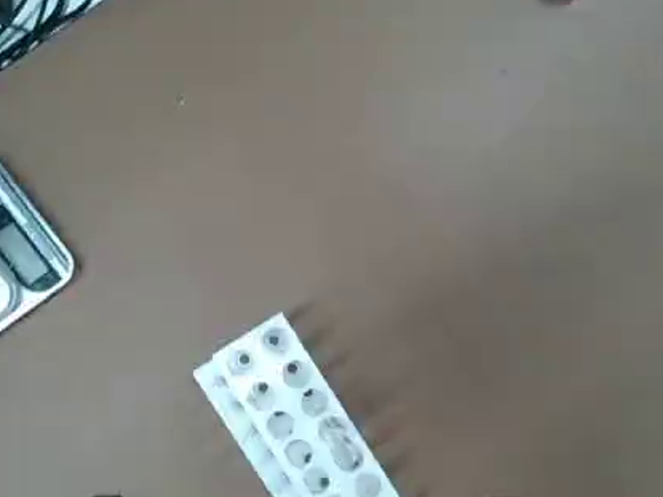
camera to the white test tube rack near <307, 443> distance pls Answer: 50 cm
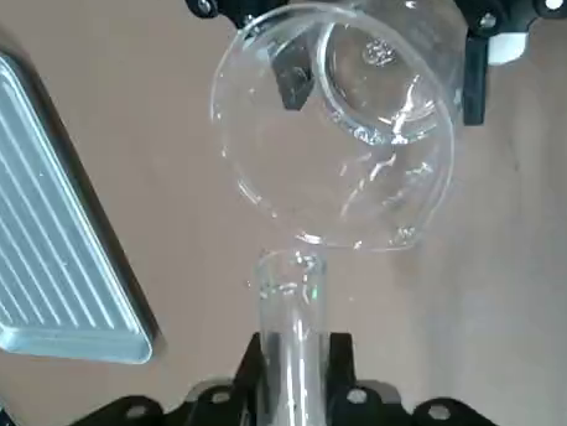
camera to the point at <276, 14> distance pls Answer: 15 cm
